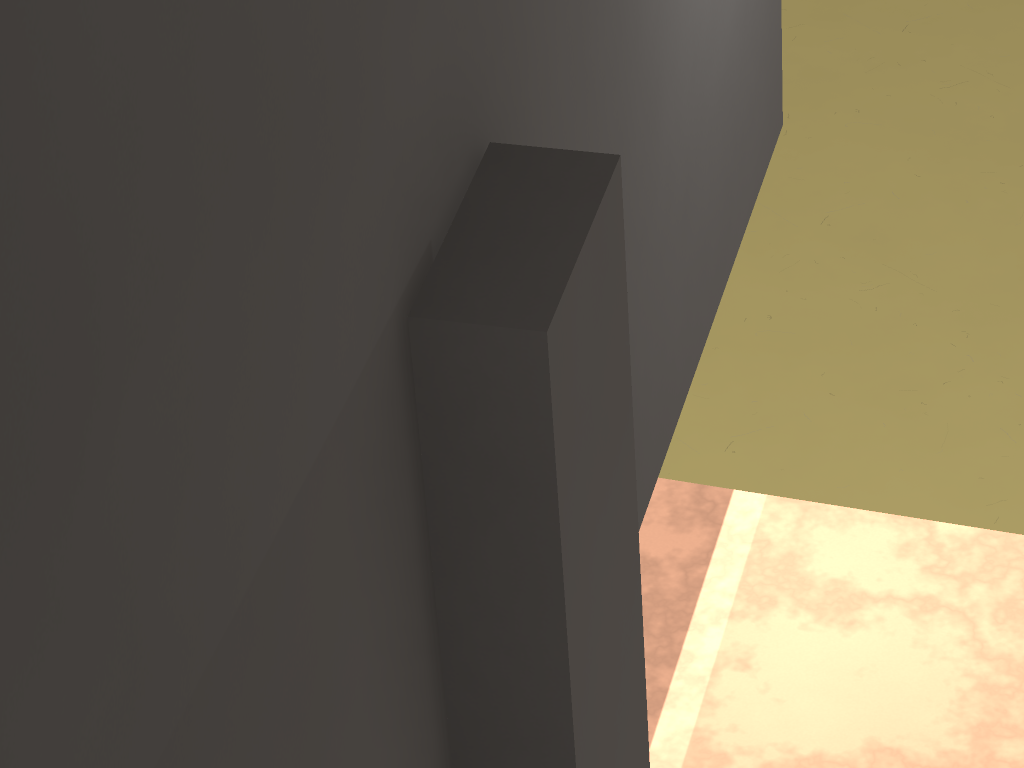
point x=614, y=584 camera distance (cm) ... 65.5
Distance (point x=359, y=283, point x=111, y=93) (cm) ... 12.4
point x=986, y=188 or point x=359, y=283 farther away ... point x=986, y=188
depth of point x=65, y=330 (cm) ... 43.0
